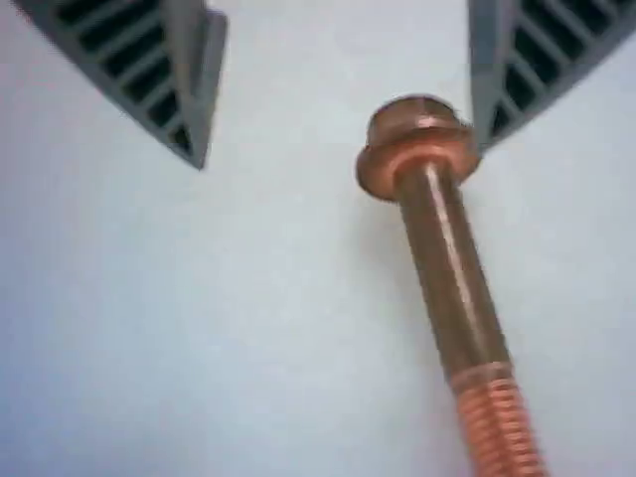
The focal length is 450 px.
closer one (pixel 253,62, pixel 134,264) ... pixel 253,62
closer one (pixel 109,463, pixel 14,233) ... pixel 14,233
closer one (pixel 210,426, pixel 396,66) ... pixel 396,66
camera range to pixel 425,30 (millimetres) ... 148
